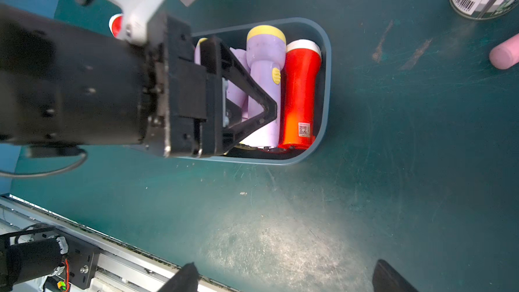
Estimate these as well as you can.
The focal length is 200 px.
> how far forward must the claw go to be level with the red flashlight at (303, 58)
19.3 cm
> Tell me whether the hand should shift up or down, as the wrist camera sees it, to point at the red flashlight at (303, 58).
Up
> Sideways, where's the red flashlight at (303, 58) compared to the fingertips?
Right 2.7 cm
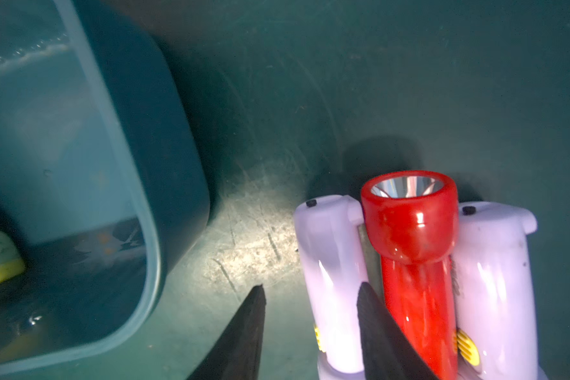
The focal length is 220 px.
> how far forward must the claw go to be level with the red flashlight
2.4 cm
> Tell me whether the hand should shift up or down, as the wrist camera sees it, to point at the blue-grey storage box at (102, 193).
Up
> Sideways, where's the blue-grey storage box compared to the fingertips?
Left 14.4 cm
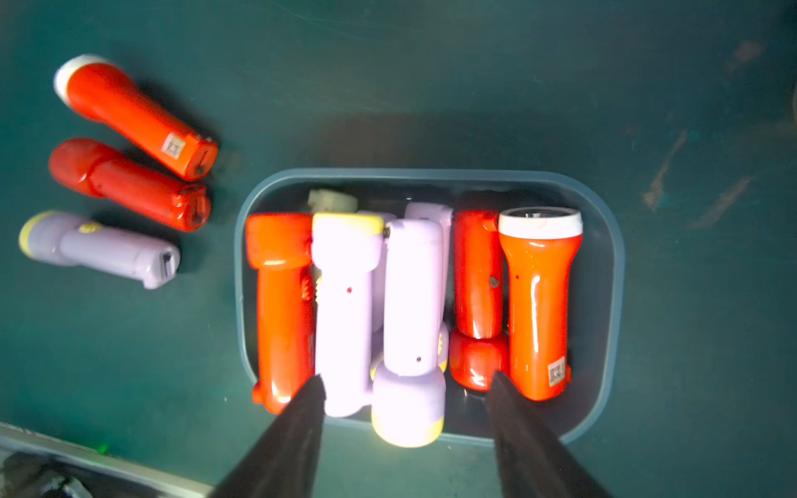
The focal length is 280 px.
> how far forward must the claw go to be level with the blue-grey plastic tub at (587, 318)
8.0 cm
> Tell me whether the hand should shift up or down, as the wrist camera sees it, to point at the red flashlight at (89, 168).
Up
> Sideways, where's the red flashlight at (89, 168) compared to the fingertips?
Left 25.6 cm
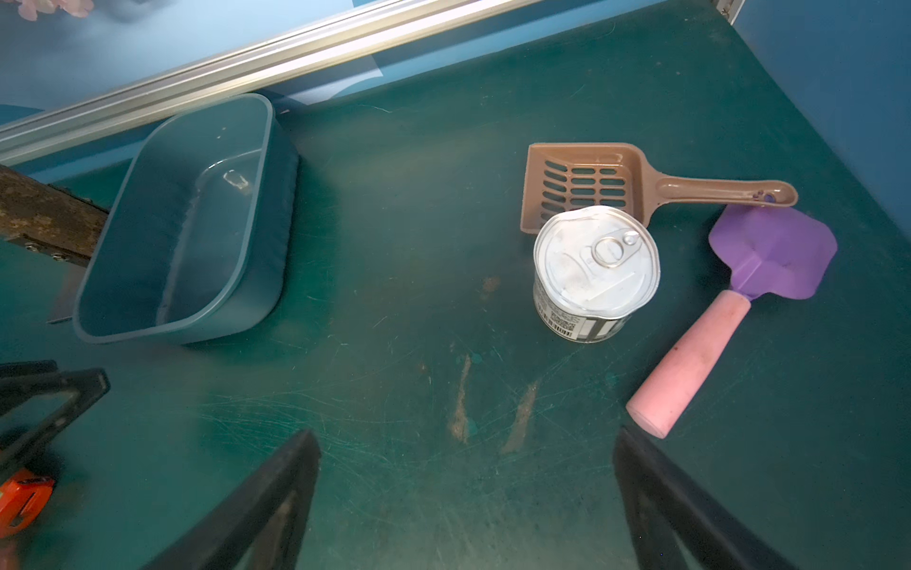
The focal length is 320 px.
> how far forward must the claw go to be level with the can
13.4 cm
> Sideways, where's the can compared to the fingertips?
Right 9.2 cm
